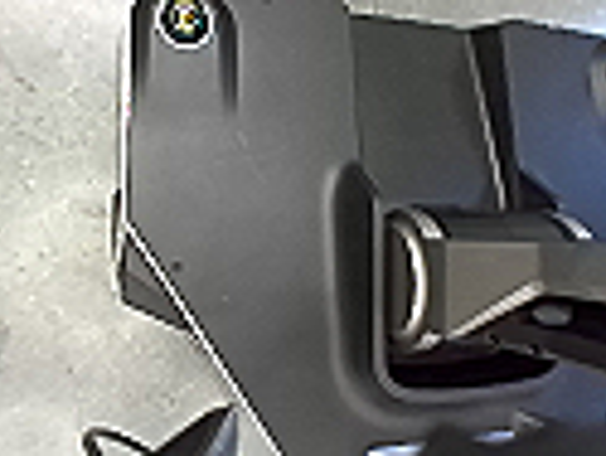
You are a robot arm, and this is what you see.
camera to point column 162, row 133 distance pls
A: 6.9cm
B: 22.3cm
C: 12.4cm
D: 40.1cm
D: 40.1cm
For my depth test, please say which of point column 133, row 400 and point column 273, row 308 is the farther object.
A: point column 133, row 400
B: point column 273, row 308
A: point column 133, row 400
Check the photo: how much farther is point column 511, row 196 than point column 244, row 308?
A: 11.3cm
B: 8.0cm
A: 11.3cm
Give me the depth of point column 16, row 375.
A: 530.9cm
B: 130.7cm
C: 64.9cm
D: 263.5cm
C: 64.9cm
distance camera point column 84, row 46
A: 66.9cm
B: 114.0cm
A: 66.9cm
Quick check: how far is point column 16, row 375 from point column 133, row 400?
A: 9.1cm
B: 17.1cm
B: 17.1cm
